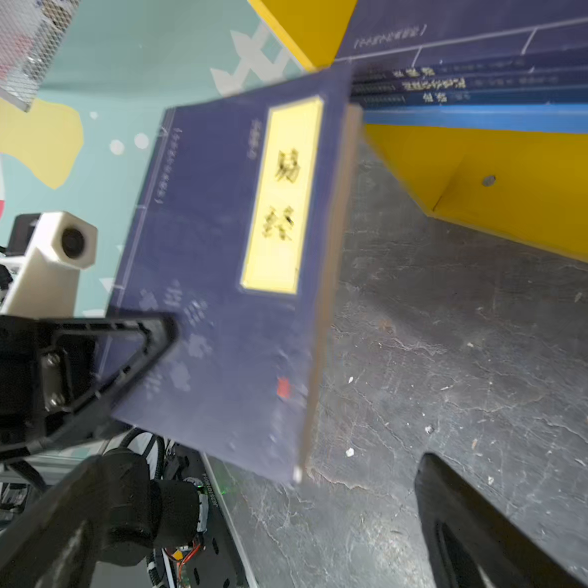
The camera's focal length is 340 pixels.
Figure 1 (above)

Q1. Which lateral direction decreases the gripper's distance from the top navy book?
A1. right

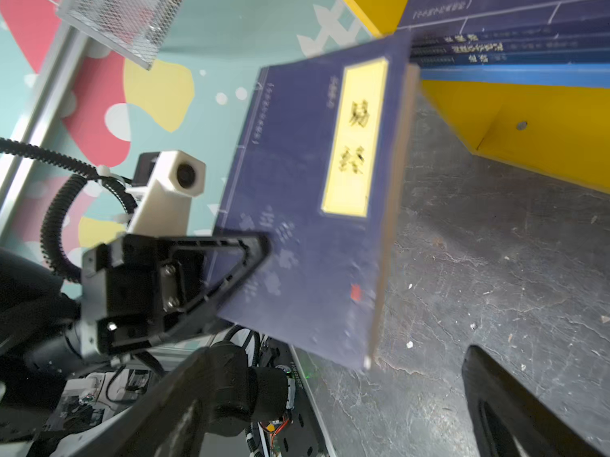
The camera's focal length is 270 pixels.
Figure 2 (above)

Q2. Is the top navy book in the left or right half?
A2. right

